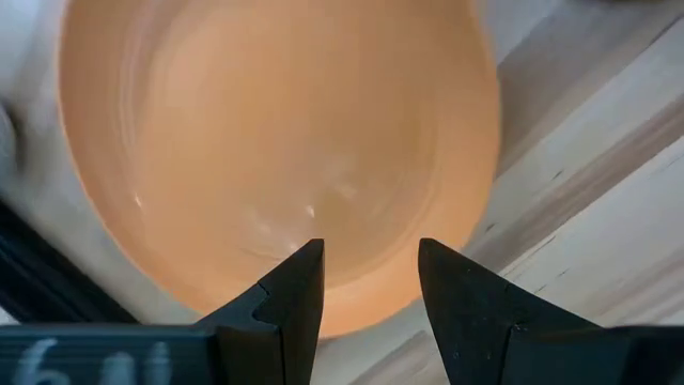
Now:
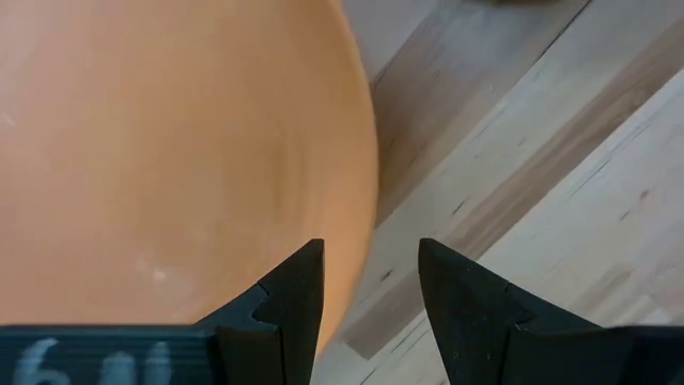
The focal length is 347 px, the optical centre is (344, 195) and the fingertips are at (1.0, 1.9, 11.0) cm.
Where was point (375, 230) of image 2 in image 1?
[494, 181]
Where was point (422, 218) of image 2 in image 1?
[530, 177]
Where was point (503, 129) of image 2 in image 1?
[605, 109]
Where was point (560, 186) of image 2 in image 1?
[645, 167]
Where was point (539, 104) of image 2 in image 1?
[641, 87]
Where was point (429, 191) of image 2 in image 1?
[537, 157]
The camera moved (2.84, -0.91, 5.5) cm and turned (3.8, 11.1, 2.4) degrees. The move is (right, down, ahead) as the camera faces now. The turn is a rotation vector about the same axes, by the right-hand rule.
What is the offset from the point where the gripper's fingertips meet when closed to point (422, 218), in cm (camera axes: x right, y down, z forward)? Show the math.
Same point in image 1: (530, 177)
Lens distortion: small
With the camera's turn undone = (530, 177) rotated by (-3.8, -11.1, -2.4) degrees = (450, 195)
Parallax in x = 450 - 422 = 28 px
Pixels from centre = 450 - 344 = 106 px
Depth = (focal length * move right - pixels from centre * move ahead) / parallax = (347 * 2.84 - 106 * 5.5) / 28 = (985.48 - 583) / 28 = 402.48 / 28 = 14.4 cm
Right of the camera = (x - centre x) * depth / focal length = (422 - 344) * 14.4 / 347 = 3.2 cm
Down from the camera = (y - centre y) * depth / focal length = (218 - 195) * 14.4 / 347 = 1.0 cm
Offset = (right, down, depth) - fingertips = (3.2, 1.0, 14.4) - (1.0, 1.9, 11.0) = (2.2, -0.9, 3.4) cm
If I closed now, would that point be between the fingertips? no
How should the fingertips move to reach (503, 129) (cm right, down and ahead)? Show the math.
Same point in image 1: (605, 109)
Lens distortion: small
With the camera's turn undone = (605, 109) rotated by (-3.8, -11.1, -2.4) degrees = (507, 133)
Parallax in x = 507 - 503 = 4 px, too small to triangulate
Estimated depth: about 14.3 cm
Right of the camera = (x - centre x) * depth / focal length = (503 - 344) * 14.3 / 347 = 6.6 cm
Down from the camera = (y - centre y) * depth / focal length = (129 - 195) * 14.3 / 347 = -2.7 cm
Offset = (right, down, depth) - fingertips = (6.6, -2.7, 14.3) - (1.0, 1.9, 11.0) = (5.6, -4.6, 3.3) cm
If I closed now, would that point be between the fingertips? no
